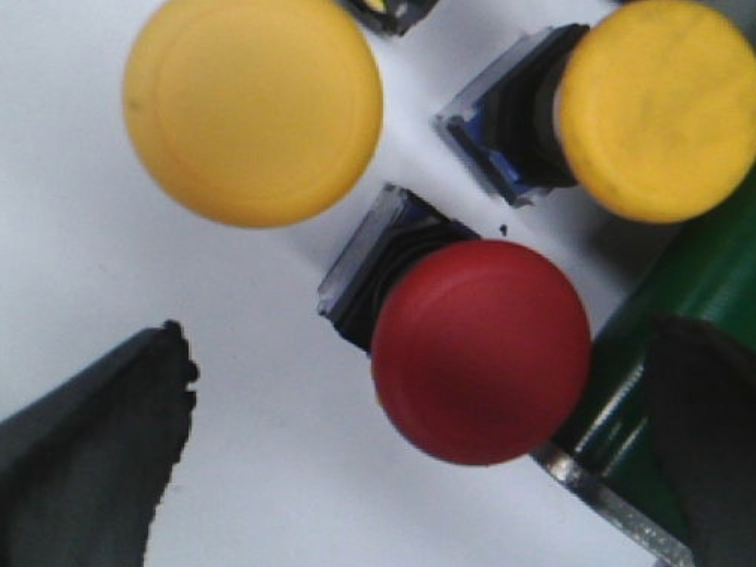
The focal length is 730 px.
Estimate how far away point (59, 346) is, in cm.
17.7
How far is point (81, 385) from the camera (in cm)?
9.1
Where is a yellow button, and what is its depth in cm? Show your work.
Pixel: (255, 94)
Edges: (125, 100), (380, 100)
Span in the image = 380 - 125 = 255 px
True span: about 3.7 cm
Depth = focal length * true span / span in the image = 730 * 3.7 / 255 = 10.6 cm
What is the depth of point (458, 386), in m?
0.12
